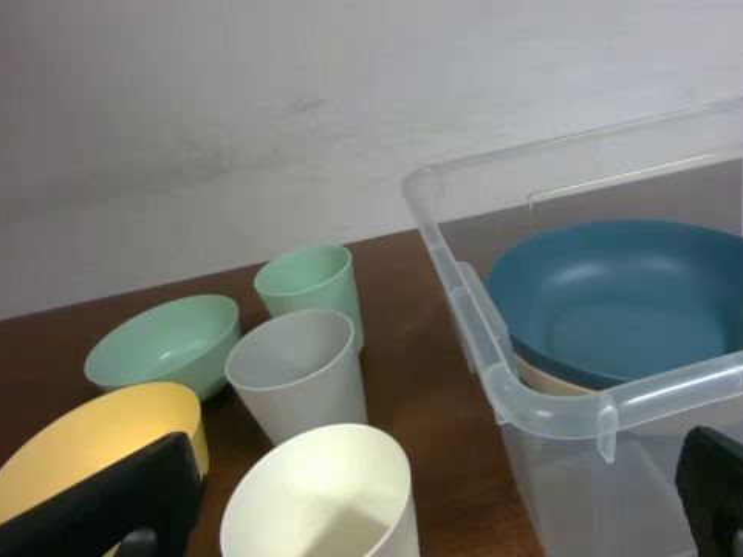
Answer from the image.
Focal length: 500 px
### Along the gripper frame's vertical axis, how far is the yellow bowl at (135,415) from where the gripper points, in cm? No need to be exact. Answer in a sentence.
Go 16cm down.

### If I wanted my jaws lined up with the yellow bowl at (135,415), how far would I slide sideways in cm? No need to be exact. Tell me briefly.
About 21cm left, I think.

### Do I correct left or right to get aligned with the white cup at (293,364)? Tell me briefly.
Left, that's it.

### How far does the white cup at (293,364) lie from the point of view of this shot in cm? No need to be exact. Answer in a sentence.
The depth is 33cm.

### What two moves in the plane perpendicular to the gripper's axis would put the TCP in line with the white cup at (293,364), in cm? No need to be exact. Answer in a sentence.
Shift 10cm left and 12cm down.

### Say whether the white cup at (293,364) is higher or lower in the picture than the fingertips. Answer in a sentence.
The white cup at (293,364) is higher in the picture.

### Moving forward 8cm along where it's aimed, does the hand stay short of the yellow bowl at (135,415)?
yes

